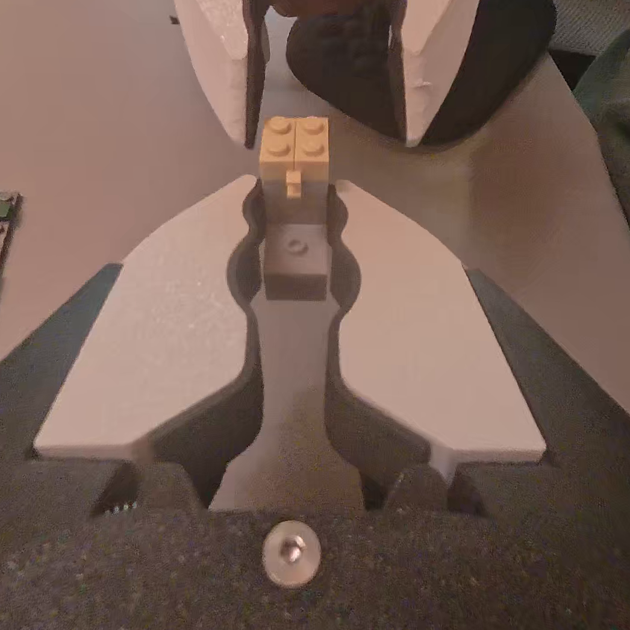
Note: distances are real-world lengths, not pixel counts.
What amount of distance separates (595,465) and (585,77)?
13.03 inches

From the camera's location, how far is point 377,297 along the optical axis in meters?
0.088

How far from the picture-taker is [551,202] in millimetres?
241

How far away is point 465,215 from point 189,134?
0.143 m

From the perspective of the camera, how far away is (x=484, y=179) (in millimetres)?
242

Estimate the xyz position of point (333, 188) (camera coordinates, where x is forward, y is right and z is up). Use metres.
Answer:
(0.119, 0.005, 0.034)

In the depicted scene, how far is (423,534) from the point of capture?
0.057 metres

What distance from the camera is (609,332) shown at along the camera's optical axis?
0.706 ft

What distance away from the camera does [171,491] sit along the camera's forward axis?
0.062 m

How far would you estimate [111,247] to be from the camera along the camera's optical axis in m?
0.201

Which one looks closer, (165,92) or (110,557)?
(110,557)

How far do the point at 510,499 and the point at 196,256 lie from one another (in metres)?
0.065

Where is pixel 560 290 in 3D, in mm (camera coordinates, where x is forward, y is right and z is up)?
(220, 109, 15)

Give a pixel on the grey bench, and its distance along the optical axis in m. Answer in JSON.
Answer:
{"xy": [35, 47], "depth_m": 0.240}

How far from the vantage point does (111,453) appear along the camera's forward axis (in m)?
0.066

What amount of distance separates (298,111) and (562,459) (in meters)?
0.223
